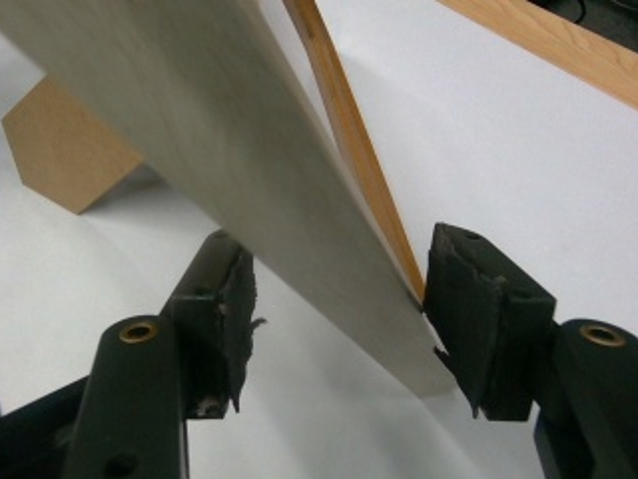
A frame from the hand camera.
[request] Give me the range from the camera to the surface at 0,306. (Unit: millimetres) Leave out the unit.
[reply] 202
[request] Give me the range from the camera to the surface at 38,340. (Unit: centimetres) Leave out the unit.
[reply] 19.3
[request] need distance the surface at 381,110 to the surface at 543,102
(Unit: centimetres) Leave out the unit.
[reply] 10.8
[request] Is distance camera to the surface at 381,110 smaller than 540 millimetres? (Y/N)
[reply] Y
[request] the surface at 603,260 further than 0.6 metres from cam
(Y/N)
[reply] N
